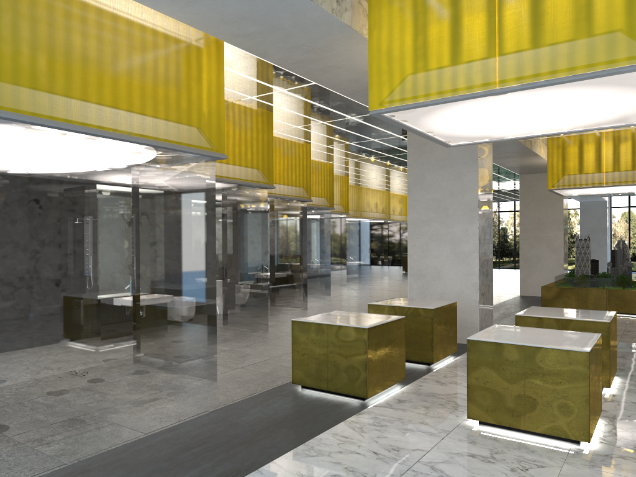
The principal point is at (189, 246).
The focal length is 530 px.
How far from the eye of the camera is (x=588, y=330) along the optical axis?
8.45m

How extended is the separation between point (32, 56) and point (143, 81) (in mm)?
1821

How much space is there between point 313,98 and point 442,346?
6.38 m

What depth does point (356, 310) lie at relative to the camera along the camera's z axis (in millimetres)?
18531

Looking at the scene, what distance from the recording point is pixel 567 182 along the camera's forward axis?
17578 mm

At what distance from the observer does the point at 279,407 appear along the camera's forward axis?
7757 mm

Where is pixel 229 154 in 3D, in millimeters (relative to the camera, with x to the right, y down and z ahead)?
(981, -2226, 12794)

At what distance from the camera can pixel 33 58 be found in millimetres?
6389

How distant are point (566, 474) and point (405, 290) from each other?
21.9 meters

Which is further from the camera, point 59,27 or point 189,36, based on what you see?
point 189,36

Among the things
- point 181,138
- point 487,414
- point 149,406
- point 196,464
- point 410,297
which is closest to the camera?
point 196,464

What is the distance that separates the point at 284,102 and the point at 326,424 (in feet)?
28.2

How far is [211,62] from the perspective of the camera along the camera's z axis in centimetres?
890

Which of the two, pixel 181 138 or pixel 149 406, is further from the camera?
pixel 181 138

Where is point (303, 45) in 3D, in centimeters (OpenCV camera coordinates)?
(172, -302, 795)

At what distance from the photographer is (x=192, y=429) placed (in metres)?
6.84

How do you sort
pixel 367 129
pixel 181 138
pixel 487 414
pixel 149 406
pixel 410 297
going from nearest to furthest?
1. pixel 487 414
2. pixel 149 406
3. pixel 181 138
4. pixel 410 297
5. pixel 367 129

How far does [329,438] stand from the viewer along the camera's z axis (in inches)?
256

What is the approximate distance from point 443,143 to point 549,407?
4780 millimetres

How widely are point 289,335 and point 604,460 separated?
8.19 meters

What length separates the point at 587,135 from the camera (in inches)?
678

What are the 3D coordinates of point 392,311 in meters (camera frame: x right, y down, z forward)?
(4.04, 1.29, 10.55)

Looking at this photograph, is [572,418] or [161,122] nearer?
[572,418]
